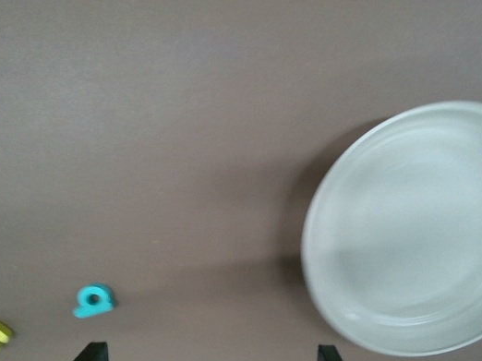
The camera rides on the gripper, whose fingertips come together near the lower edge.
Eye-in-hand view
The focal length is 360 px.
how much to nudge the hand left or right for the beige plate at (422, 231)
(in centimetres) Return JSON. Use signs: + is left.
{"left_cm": -15.8}
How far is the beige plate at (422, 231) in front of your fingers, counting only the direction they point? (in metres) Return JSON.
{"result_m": 0.124}
